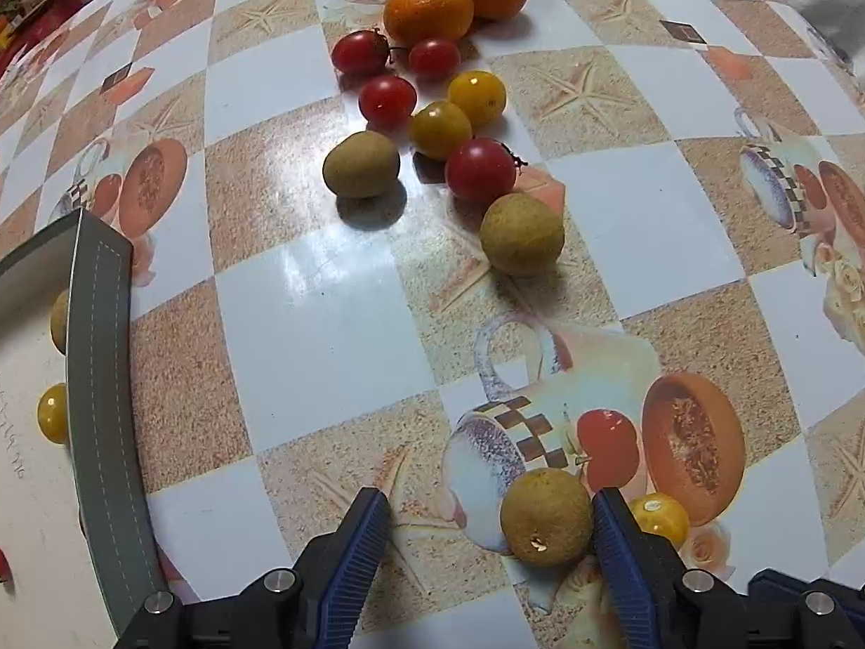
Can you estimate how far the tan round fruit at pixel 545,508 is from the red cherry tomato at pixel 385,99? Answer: 0.144m
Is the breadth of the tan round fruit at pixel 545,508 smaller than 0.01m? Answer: No
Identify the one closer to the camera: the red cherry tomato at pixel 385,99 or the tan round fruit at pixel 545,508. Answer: The tan round fruit
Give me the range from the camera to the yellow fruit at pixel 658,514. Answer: 0.115m
